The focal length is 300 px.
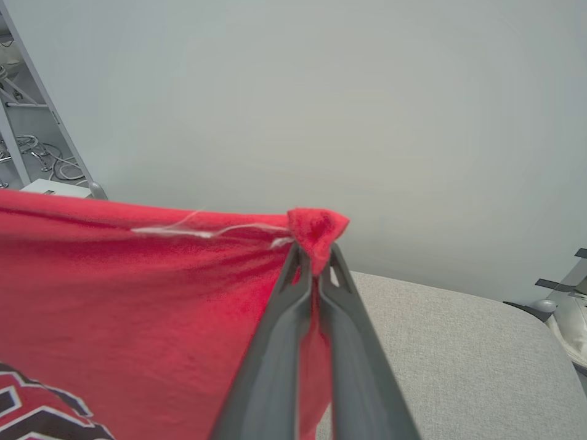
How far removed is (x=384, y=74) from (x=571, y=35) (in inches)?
8.74

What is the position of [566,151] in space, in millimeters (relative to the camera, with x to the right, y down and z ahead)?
(389, -98, 407)

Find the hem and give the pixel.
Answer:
(318,229)

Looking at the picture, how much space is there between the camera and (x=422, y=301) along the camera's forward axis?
0.454 meters

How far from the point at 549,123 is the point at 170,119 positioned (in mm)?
662

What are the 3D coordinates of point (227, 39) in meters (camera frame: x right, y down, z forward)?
(-0.106, -0.292, 0.486)

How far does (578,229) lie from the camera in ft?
1.543

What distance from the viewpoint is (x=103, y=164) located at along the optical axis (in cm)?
83.2

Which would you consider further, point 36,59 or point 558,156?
point 36,59

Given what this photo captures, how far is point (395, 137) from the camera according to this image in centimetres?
48.7

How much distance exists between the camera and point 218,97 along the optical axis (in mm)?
563

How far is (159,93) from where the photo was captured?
1.997 feet

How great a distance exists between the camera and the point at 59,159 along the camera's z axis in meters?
1.547

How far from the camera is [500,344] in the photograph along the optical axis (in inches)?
15.65

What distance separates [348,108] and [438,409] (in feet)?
1.414

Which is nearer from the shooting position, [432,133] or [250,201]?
[432,133]

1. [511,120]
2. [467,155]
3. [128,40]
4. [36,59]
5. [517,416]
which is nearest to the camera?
[517,416]

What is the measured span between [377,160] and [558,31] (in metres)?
0.280
